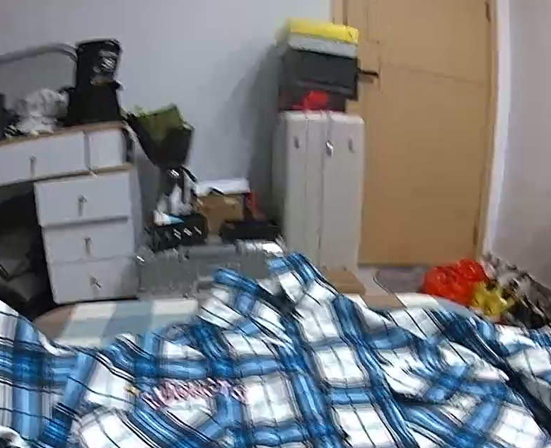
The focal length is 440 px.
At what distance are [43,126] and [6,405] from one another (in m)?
1.38

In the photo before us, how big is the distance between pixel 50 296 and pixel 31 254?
7.42 inches

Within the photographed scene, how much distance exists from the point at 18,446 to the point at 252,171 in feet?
5.78

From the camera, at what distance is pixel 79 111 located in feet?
4.65

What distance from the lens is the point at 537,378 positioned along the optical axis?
1.276ft

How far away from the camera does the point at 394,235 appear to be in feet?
7.01

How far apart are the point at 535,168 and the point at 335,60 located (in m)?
1.08

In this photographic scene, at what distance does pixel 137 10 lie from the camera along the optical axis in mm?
1710

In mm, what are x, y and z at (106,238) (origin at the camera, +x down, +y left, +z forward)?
(29, 596, 1478)

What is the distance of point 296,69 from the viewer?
154.7 centimetres

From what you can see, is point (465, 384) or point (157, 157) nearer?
point (465, 384)

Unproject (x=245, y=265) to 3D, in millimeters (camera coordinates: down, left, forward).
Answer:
(128, 93, 1338)

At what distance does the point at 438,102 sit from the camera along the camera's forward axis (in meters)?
2.01

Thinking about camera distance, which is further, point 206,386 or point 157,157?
point 157,157

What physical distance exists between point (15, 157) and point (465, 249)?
213.6 cm

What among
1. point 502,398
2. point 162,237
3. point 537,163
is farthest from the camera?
point 537,163

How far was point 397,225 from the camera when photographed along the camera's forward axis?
2.13 metres

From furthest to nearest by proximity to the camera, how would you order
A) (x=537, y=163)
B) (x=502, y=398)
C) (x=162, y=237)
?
1. (x=537, y=163)
2. (x=162, y=237)
3. (x=502, y=398)

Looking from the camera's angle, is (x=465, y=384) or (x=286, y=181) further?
(x=286, y=181)

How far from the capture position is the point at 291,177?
1.51m

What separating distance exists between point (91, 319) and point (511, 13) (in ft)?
7.84

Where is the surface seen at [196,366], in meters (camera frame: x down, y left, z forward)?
(0.144, 0.082, 0.423)

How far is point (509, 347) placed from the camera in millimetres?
457
